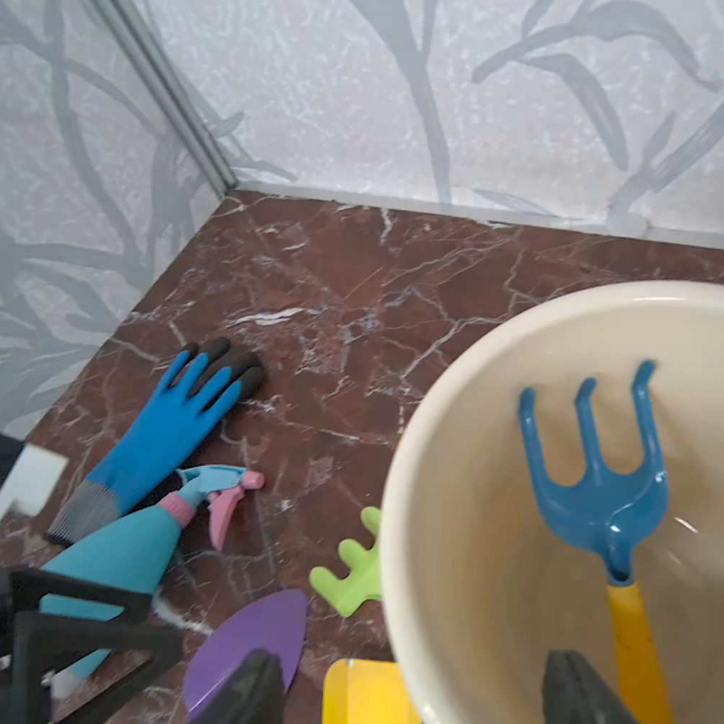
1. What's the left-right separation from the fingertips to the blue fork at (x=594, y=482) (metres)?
0.099 metres to the right
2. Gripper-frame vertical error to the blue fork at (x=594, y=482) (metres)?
0.071 metres down
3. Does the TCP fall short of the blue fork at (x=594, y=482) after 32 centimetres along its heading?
no
